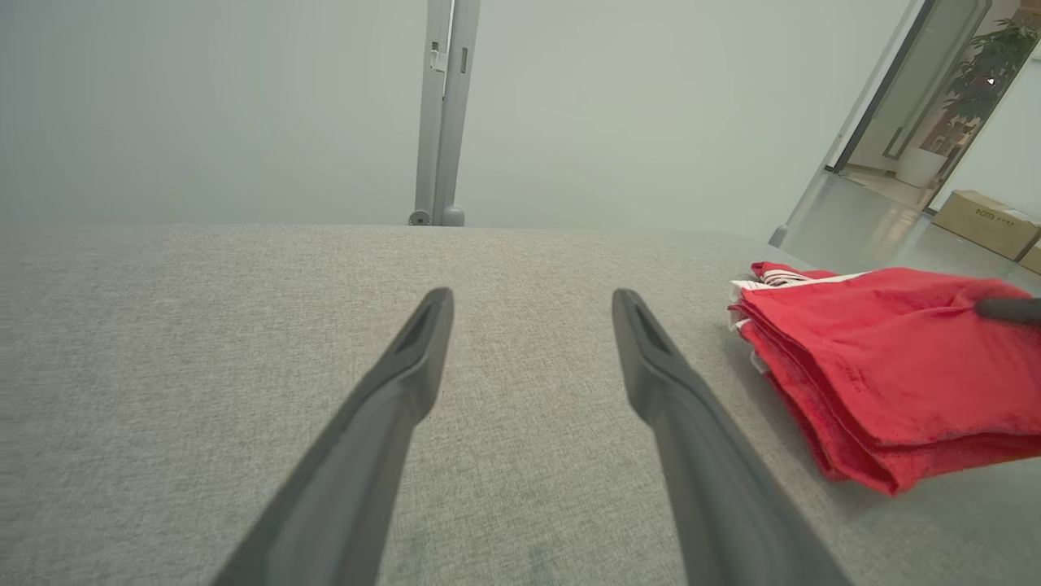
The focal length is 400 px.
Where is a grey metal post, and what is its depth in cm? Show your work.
Position in the image: (450, 115)
Opposite edges: (420, 110), (466, 114)
Apparent span = sqrt((466 - 420)^2 + (114 - 110)^2) = 46 px
True span: about 7.3 cm
Depth = focal length * true span / apparent span = 400 * 7.3 / 46 = 63.5 cm
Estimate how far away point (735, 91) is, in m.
0.823
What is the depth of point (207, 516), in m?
0.140
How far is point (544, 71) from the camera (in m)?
0.659
